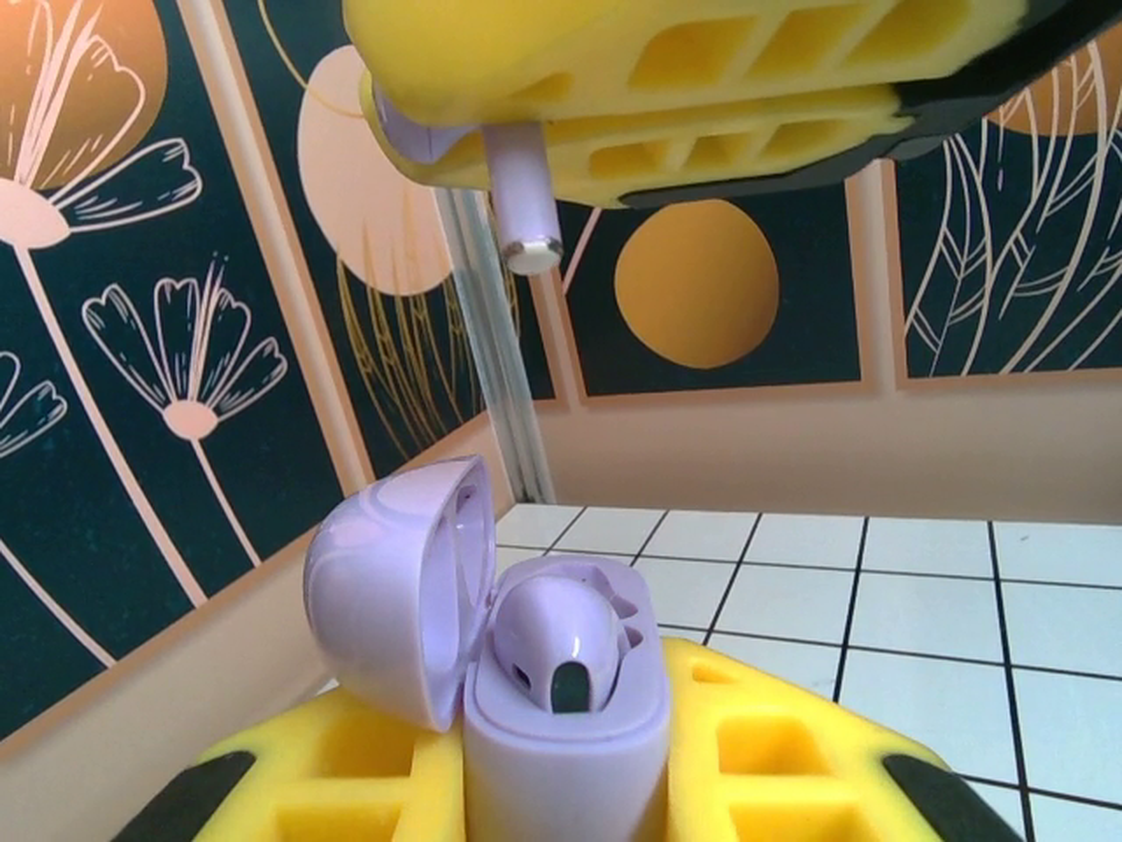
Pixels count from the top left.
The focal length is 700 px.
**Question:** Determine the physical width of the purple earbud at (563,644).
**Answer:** Approximately 1.3 centimeters.

